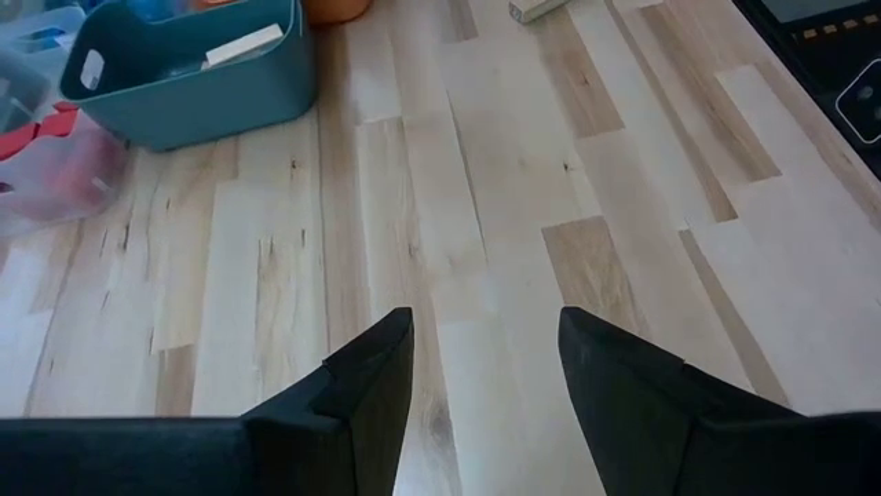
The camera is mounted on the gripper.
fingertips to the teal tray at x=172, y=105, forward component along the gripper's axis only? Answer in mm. about 295 mm
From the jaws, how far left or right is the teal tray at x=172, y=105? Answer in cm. 24.1 cm left
